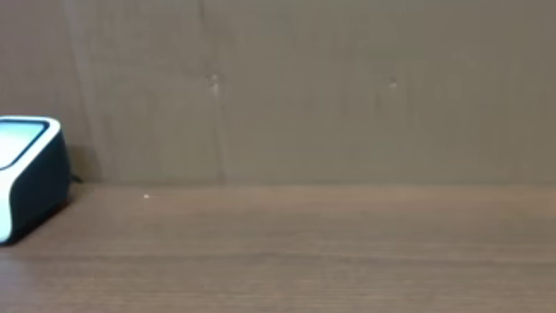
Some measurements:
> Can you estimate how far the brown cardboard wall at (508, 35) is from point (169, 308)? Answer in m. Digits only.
0.415
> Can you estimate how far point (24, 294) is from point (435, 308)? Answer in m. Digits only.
0.329
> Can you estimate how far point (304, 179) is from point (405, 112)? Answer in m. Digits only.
0.140
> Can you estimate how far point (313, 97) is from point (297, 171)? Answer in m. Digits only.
0.089
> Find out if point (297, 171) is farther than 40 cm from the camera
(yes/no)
Yes
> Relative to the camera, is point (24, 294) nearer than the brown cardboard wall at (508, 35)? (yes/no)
Yes
